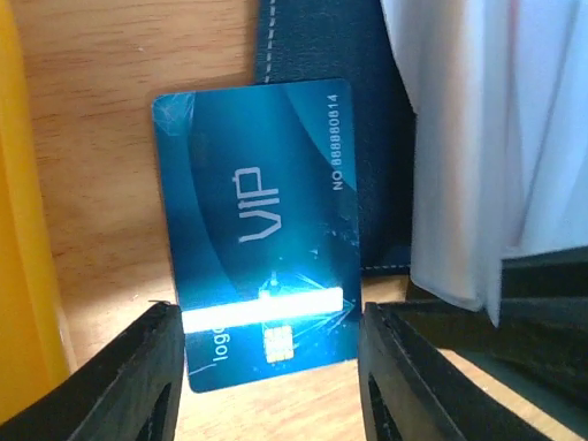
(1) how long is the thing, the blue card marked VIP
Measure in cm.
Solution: 8
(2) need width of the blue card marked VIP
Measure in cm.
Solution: 5
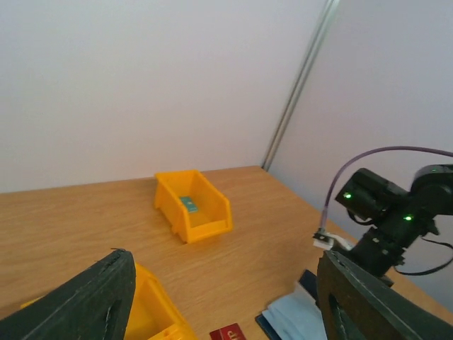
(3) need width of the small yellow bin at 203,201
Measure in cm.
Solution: 16
